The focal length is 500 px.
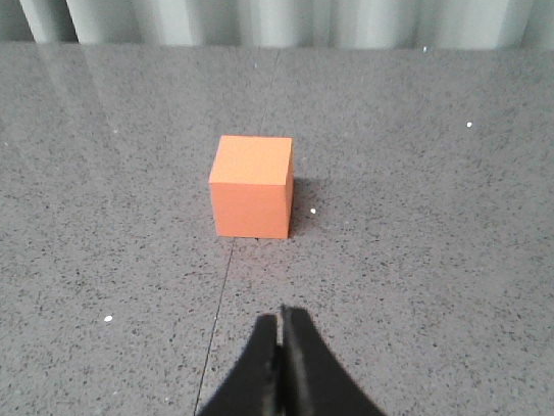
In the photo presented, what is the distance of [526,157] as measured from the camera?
48.7 cm

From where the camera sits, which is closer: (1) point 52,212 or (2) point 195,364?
(2) point 195,364

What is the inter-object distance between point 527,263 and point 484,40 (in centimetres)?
36.3

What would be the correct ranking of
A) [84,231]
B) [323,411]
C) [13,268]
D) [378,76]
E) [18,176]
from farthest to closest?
[378,76] → [18,176] → [84,231] → [13,268] → [323,411]

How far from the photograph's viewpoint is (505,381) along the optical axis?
0.33 m

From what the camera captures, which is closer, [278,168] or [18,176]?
[278,168]

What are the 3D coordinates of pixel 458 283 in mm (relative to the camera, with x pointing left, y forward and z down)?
(-138, 385, 57)

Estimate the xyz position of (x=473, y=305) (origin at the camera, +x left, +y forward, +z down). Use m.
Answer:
(-0.144, 0.370, 0.071)

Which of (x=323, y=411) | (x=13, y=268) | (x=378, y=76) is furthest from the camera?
(x=378, y=76)

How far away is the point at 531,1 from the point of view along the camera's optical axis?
2.074ft

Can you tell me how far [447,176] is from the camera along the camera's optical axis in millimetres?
472

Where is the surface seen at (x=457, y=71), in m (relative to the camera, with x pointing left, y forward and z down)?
(-0.216, 0.606, -0.163)

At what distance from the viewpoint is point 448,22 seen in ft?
2.13

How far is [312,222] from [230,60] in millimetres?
303

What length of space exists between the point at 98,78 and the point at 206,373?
0.43 meters

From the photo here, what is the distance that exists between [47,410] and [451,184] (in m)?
0.37

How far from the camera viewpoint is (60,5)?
27.16 inches

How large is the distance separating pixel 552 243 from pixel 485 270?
0.07 m

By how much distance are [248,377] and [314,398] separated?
0.041 feet

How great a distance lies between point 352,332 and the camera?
357mm

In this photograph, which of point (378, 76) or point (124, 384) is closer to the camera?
point (124, 384)

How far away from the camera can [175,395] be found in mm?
330

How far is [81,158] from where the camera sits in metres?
0.51
